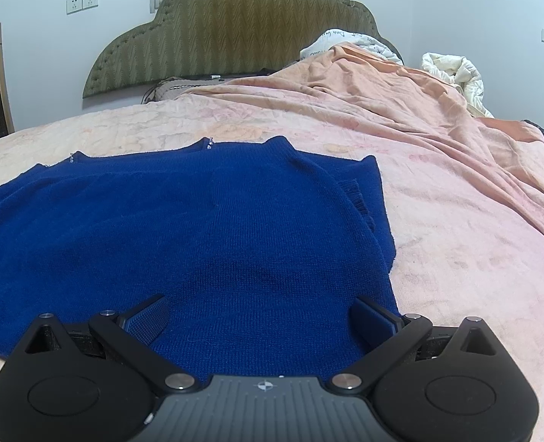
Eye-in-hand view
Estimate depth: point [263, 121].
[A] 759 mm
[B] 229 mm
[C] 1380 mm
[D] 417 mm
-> D
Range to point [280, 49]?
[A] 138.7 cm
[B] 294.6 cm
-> A
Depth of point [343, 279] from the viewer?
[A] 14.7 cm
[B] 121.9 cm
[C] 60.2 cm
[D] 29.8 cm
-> A
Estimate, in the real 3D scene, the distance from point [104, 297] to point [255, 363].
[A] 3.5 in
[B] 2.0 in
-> A
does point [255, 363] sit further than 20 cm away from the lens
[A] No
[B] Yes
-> A
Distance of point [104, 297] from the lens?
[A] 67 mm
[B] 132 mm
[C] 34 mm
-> B
